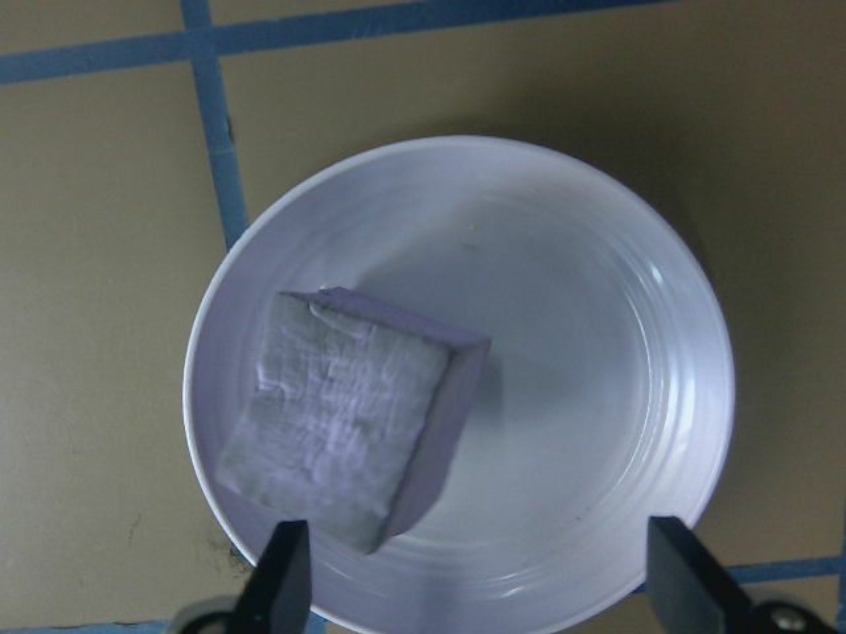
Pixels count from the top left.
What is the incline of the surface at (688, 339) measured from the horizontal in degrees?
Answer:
45°
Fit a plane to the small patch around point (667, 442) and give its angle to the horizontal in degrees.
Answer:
34°
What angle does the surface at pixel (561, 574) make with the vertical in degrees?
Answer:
49°
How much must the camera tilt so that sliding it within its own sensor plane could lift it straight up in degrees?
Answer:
76°
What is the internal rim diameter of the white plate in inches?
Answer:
7.5 inches
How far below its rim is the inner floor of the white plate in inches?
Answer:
0.9 inches
